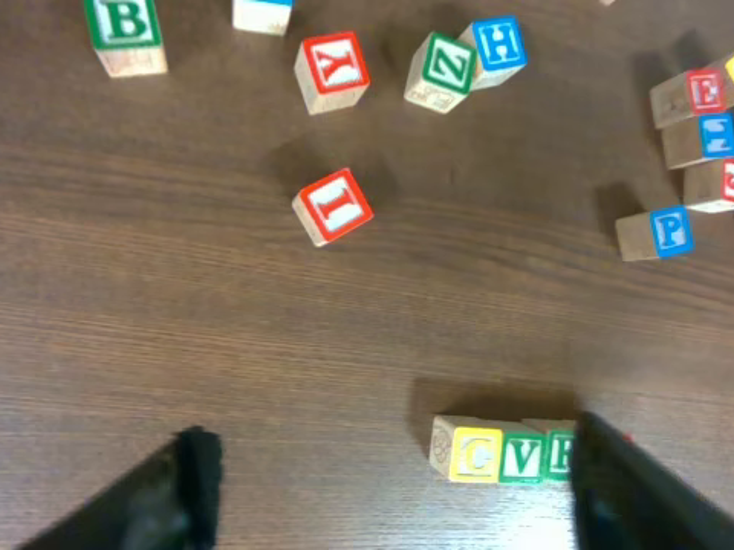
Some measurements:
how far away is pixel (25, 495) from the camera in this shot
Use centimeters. 24.4cm from the camera.
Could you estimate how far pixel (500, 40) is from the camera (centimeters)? Close to 29.1cm.
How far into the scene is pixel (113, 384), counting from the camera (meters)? It's about 0.256m away.
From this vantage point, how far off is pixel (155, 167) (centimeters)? It's about 26.6cm away.
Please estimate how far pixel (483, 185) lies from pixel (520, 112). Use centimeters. About 5.9cm.
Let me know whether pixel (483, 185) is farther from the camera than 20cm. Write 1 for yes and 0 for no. 1
